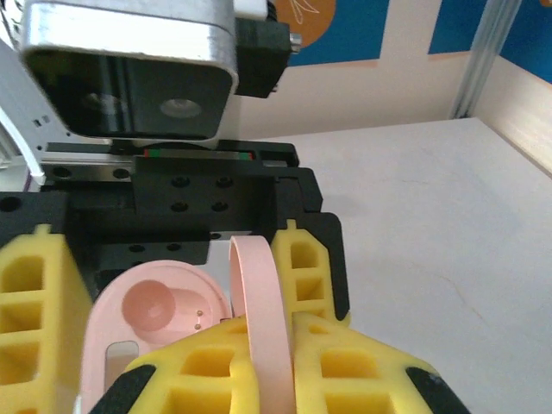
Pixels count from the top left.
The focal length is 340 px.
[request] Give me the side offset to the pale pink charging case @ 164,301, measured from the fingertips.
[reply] 3.5 cm left
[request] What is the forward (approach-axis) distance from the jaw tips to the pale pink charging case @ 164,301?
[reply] 1.0 cm
